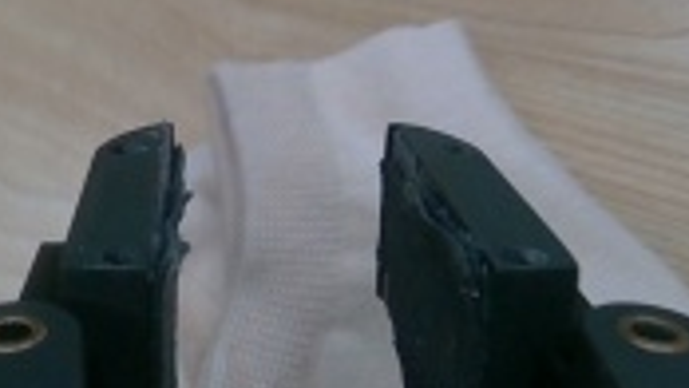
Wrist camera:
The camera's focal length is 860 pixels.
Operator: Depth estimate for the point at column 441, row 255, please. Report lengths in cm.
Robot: About 8.3 centimeters
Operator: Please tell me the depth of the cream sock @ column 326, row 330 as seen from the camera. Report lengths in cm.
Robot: About 15.4 centimeters
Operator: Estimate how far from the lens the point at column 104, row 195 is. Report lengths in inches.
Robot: About 3.3 inches
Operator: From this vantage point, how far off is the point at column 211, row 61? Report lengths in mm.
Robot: About 196 millimeters
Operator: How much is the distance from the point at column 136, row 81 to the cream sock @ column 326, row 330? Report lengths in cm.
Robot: About 7.8 centimeters
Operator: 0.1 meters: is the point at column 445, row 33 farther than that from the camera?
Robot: Yes
